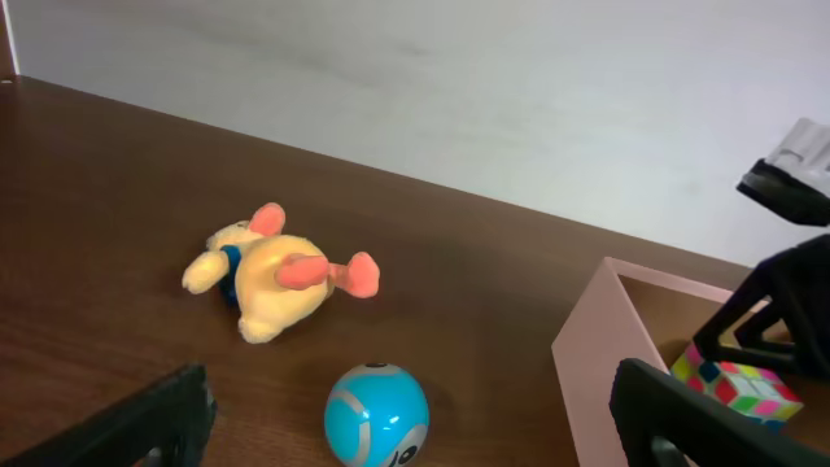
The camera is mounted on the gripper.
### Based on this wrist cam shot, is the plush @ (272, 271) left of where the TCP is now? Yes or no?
Yes

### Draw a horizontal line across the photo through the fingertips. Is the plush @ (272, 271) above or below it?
Above

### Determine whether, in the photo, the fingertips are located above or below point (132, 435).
Above

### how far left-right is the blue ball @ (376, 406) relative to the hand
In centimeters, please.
2.0 centimeters to the left

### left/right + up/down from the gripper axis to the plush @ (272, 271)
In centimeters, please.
9.5 centimeters to the left; 7.2 centimeters down

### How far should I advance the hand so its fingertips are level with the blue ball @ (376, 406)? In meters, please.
About 0.084 meters

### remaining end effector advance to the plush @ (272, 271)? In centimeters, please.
About 16.7 centimeters

